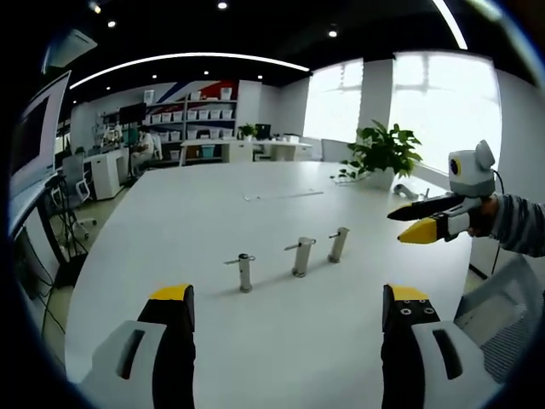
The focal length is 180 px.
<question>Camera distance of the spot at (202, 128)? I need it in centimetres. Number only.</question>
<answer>418.4</answer>
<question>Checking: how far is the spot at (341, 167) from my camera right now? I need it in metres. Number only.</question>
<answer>1.301</answer>
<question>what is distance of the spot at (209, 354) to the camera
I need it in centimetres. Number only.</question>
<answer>13.5</answer>
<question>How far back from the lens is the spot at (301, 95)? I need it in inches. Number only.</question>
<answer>163.5</answer>
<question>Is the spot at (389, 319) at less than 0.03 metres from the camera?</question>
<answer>no</answer>
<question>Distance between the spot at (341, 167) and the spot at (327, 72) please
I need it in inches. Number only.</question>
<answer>139.1</answer>
